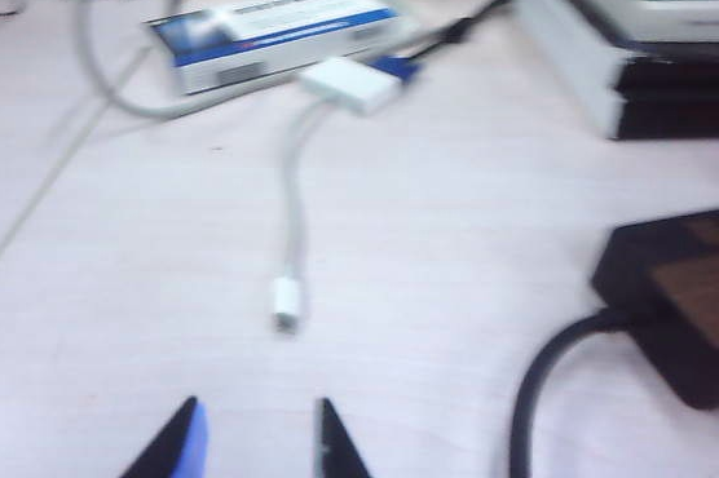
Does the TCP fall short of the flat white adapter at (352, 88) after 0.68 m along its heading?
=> Nope.
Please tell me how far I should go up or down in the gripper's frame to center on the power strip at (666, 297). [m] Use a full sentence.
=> In the end effector's frame, the vertical correction needed to align with the power strip at (666, 297) is 0.069 m down.
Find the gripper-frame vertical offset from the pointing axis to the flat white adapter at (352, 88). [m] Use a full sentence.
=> The up/down move of the end effector in its own frame that lines it up with the flat white adapter at (352, 88) is 0.061 m down.
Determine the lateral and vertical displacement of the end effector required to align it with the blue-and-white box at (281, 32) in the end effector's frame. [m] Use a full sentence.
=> To line the gripper up with the blue-and-white box at (281, 32) in its own frame, it should move 0.021 m left and 0.044 m down.
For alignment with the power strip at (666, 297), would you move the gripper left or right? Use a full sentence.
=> With the gripper as reference, the power strip at (666, 297) sits to the right.
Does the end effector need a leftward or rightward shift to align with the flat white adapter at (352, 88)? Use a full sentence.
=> Relative to the end effector, the flat white adapter at (352, 88) falls on the right.
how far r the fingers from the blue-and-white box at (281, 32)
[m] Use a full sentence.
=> The Euclidean distance from the gripper fingertips to the blue-and-white box at (281, 32) is 0.373 m.
